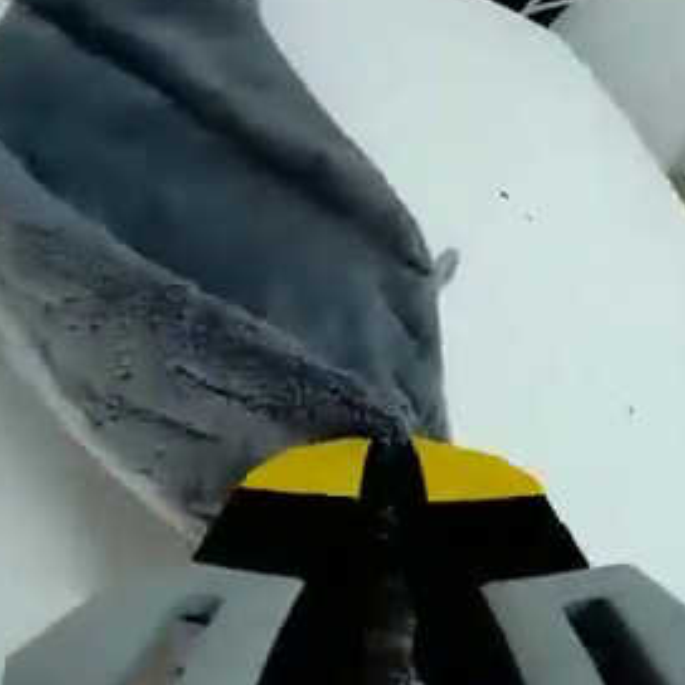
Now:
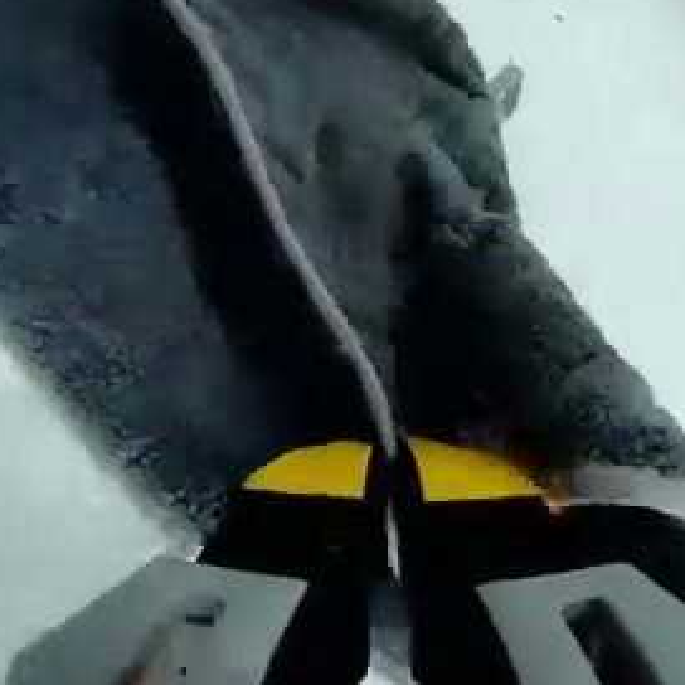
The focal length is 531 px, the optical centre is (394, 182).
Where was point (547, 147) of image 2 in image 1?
[475, 304]
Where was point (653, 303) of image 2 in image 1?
[548, 423]
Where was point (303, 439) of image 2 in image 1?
hidden
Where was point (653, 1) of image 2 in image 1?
[603, 161]
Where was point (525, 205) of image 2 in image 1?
[450, 348]
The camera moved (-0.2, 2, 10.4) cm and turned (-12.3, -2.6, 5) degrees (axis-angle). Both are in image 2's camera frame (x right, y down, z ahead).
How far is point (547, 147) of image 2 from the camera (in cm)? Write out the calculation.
In image 1: (475, 304)
Lens distortion: small
With the camera's turn undone = (475, 304) rotated by (12.3, 2.6, -5) degrees = (503, 180)
Shift in x = 503 - 547 = -44 px
Pixels from centre = 503 - 394 = 109 px
Depth = (focal length × move right - pixels from centre × move ahead) / shift = (531 × (-0.2) - 109 × 10.4) / (-44) = (-106.2 - 1133.6) / (-44) = -1239.8 / (-44) = 28.2 cm
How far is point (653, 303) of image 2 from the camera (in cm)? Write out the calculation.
In image 1: (548, 423)
Lens distortion: too large to triangulate
Depth by eye ≈ 25.7 cm
